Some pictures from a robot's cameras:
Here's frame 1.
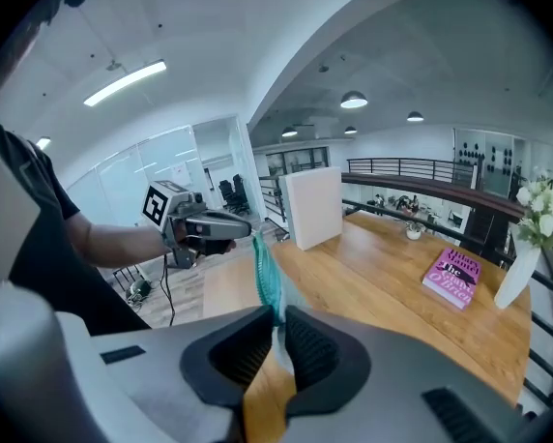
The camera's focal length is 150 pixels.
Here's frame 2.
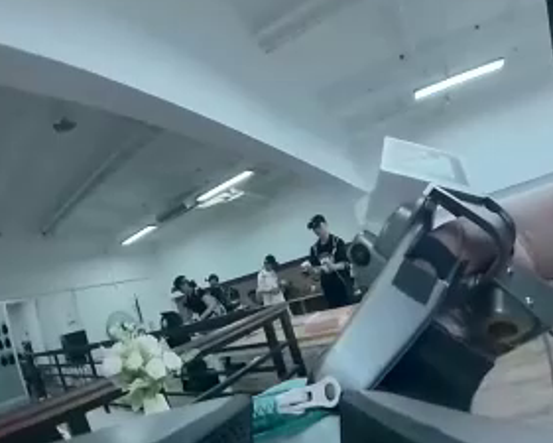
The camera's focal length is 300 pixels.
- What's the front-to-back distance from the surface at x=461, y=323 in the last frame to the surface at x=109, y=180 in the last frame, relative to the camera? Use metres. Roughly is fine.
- Approx. 4.1 metres.
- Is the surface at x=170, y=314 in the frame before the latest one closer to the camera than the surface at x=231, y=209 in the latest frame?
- Yes.
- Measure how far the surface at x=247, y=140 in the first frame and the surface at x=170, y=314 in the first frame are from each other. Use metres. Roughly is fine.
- Approx. 3.1 metres.
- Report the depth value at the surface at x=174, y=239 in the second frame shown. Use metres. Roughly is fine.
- Approx. 5.7 metres.
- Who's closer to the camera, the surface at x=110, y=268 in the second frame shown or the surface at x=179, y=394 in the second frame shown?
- The surface at x=179, y=394 in the second frame shown.
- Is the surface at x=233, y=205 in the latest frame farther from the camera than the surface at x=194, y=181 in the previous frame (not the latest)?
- Yes.
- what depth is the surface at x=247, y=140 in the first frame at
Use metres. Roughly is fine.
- Approx. 2.8 metres.
